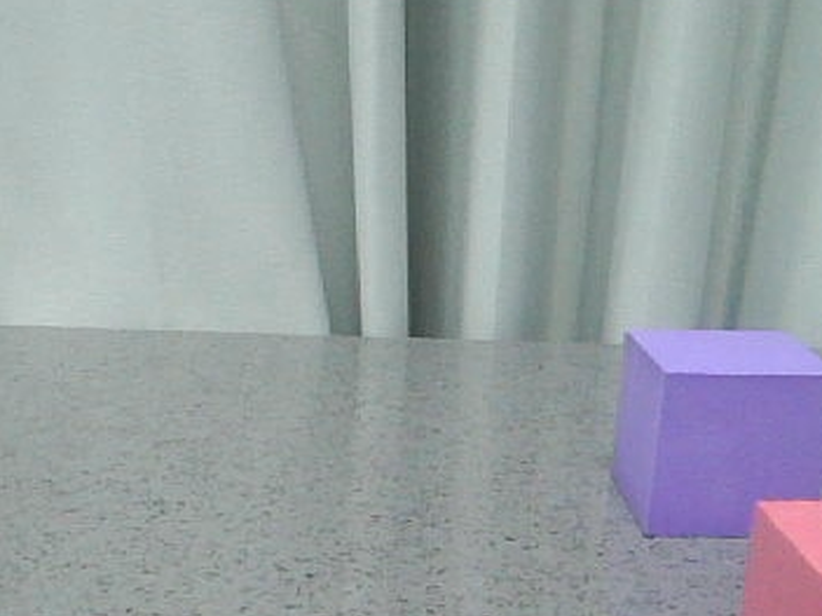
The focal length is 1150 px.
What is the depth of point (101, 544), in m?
0.378
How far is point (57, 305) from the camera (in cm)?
63.7
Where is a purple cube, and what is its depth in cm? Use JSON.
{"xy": [729, 413], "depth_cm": 38.6}
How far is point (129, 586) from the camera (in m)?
0.351
